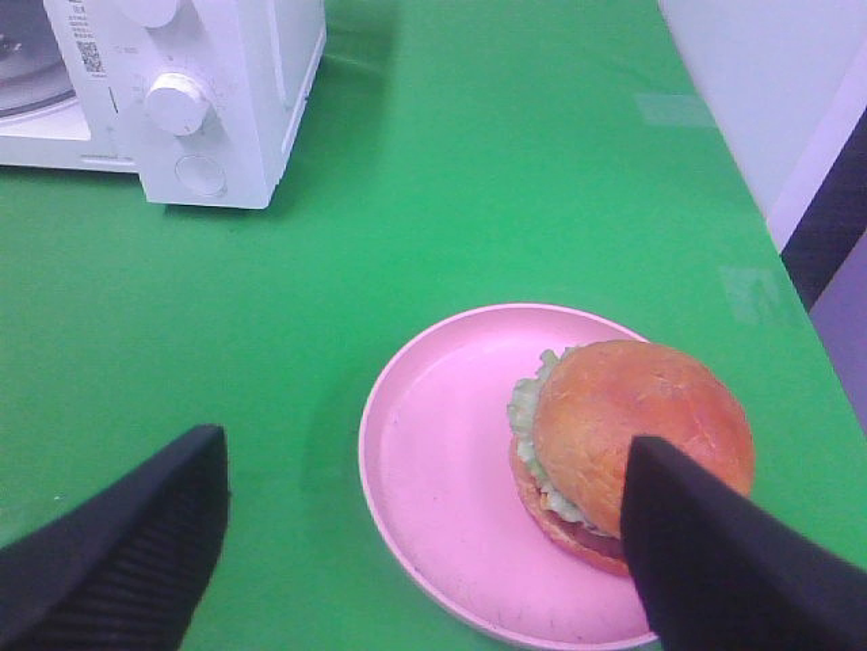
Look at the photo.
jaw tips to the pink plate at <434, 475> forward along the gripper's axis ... 0.22 m
